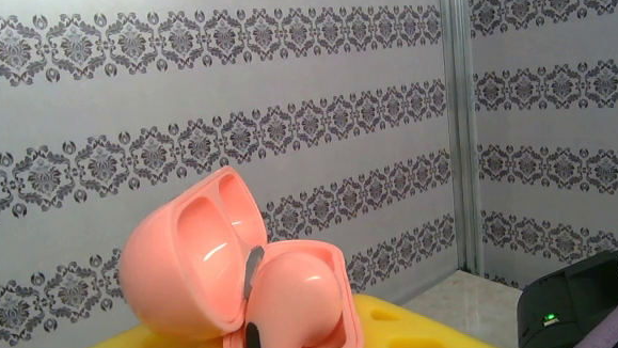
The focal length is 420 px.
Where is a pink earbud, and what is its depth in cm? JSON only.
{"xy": [294, 311], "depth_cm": 6.2}
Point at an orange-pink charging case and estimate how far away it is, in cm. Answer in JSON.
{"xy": [183, 261], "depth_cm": 5.5}
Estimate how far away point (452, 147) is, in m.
0.824
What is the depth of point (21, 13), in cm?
42.9
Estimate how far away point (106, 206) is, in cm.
48.8
